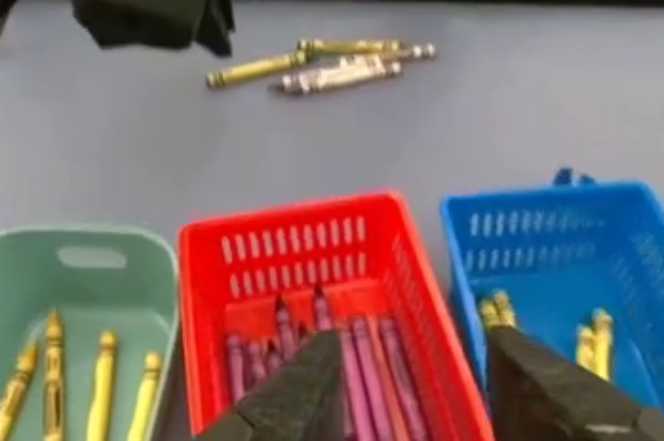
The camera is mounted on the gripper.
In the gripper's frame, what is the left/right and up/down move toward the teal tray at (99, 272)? 0.140 m to the left / 0.059 m down
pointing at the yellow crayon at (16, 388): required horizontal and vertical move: 0.173 m to the left / 0.104 m down
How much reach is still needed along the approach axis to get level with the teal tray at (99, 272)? 0.196 m
